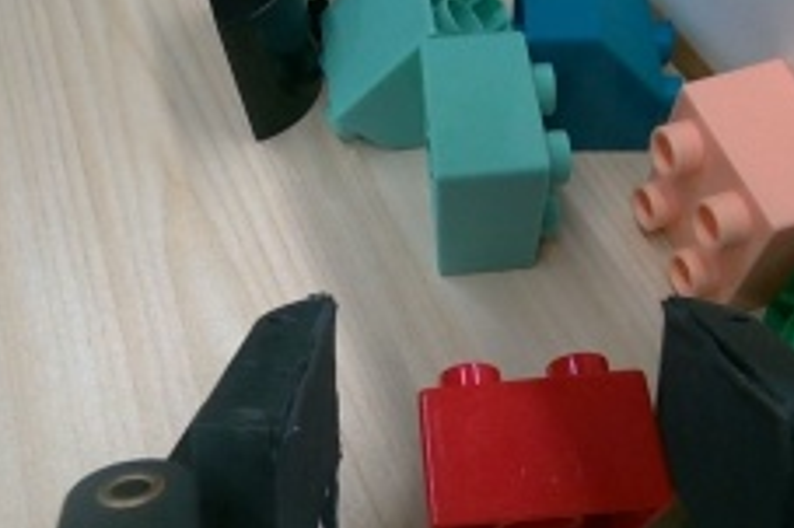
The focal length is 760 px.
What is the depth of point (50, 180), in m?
0.163
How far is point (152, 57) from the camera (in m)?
0.180
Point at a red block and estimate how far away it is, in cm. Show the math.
Position in the image: (543, 463)
Endpoints: (424, 468), (658, 446)
Span in the image = sqrt((658 - 424)^2 + (468 - 446)^2) = 235 px
True span ≈ 3.0 cm
Distance = focal length * true span / span in the image = 760 * 3.0 / 235 = 9.7 cm
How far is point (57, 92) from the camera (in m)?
0.175
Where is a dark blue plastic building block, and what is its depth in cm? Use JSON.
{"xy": [585, 22], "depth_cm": 13.8}
